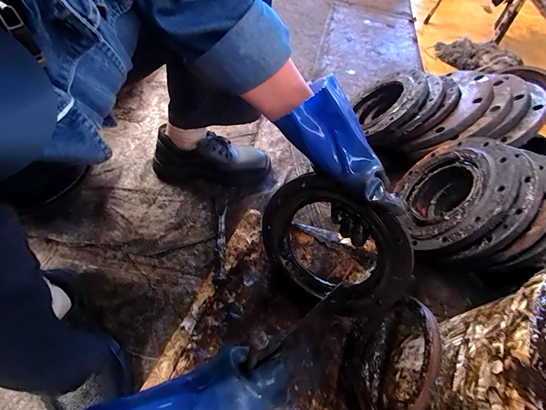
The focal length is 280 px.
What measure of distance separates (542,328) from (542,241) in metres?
0.288

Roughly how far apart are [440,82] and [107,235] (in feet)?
2.589

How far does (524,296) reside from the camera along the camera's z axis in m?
0.239

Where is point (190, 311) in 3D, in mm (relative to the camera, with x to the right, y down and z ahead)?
(-143, 185, 490)

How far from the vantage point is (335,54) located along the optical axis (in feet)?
3.301

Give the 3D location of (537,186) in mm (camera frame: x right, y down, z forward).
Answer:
(388, -28, 414)

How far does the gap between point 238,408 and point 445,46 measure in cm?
129.5

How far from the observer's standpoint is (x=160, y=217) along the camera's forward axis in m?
0.590

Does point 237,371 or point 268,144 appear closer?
point 237,371

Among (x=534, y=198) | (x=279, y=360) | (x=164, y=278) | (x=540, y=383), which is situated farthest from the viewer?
(x=164, y=278)

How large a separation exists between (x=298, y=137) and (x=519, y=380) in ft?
0.988

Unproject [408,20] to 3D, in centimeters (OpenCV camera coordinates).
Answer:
(58.3, -79.0, 121.2)

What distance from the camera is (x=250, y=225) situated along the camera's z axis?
58.2 centimetres

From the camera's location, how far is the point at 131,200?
0.600m

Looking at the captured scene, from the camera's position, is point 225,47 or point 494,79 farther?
point 494,79

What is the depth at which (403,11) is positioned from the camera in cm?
128.2

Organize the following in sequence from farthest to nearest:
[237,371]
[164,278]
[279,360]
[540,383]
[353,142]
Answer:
[164,278] > [353,142] > [279,360] > [237,371] > [540,383]

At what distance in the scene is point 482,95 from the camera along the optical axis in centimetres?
60.3

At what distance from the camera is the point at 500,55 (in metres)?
0.940

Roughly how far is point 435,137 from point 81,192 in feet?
2.503

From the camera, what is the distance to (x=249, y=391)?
26.8 centimetres

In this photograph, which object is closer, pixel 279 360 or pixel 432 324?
pixel 279 360

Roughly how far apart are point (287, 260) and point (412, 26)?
1221 millimetres
